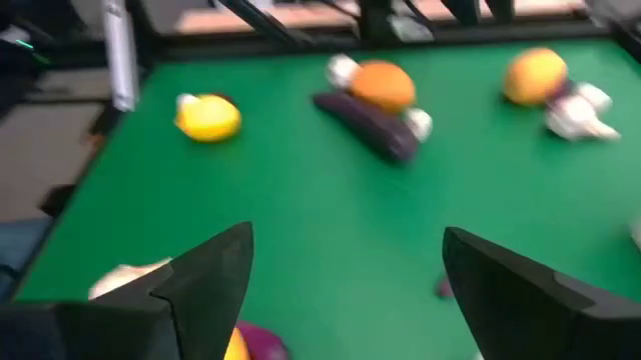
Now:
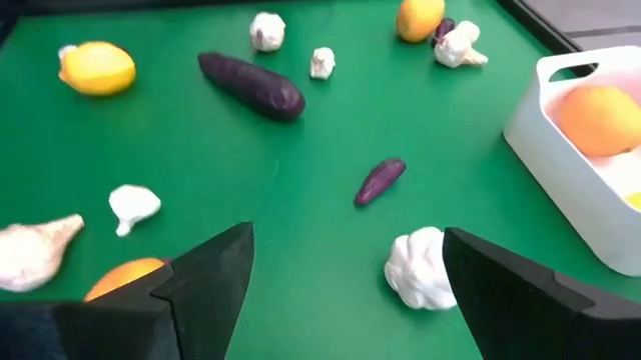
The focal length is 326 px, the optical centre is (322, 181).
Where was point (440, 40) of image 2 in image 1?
[554, 107]
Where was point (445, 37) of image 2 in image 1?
[561, 104]
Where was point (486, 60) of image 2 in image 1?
[615, 134]
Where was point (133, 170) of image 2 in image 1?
[225, 219]
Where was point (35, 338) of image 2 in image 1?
on the gripper
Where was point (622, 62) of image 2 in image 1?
out of view
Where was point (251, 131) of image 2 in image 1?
[338, 192]
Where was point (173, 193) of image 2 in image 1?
[257, 249]
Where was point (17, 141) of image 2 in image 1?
[139, 178]
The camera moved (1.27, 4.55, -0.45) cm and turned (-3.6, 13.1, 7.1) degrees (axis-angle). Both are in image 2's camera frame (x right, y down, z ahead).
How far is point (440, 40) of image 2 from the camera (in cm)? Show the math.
Same point in image 1: (554, 107)
Lens distortion: small
Without the rotation = (554, 107) rotated by (3.6, -13.1, -7.1) degrees = (448, 74)
Parallax in y = 74 - 40 = 34 px
Pixels from centre = 74 - 181 = -107 px
Depth = (focal length * move down - pixels from centre * move ahead) / parallax = (326 * 4.55 - (-107) * (-0.45)) / 34 = (1483.3 - 48.15) / 34 = 1435.15 / 34 = 42.2 cm
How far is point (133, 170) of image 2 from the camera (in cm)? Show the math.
Same point in image 1: (225, 219)
Lens distortion: small
Without the rotation = (225, 219) rotated by (3.6, -13.1, -7.1) degrees = (142, 219)
Parallax in y = 219 - 170 = 49 px
Pixels from centre = 219 - 181 = 38 px
Depth = (focal length * move down - pixels from centre * move ahead) / parallax = (326 * 4.55 - 38 * (-0.45)) / 49 = (1483.3 - (-17.1)) / 49 = 1500.4 / 49 = 30.6 cm
